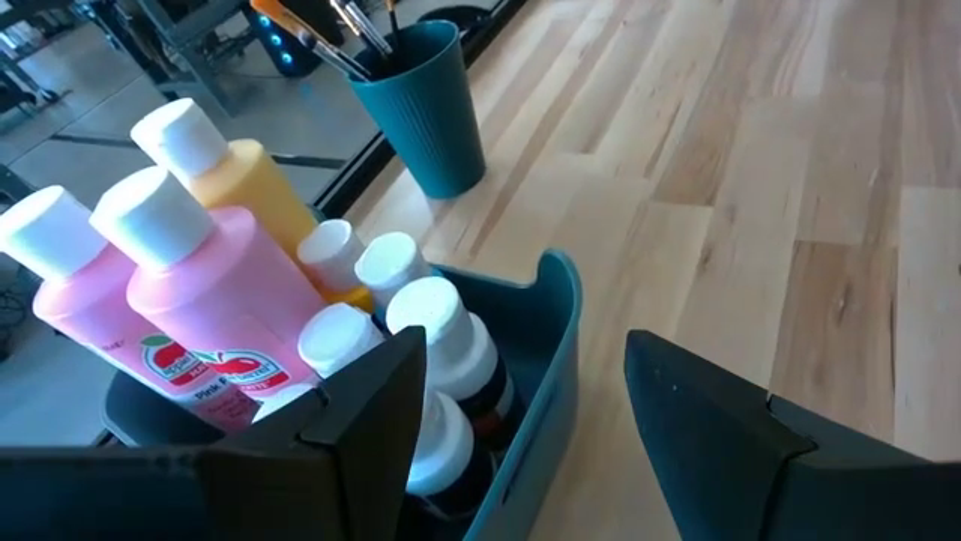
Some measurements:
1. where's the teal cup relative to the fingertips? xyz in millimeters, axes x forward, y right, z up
(201, -52, 127)
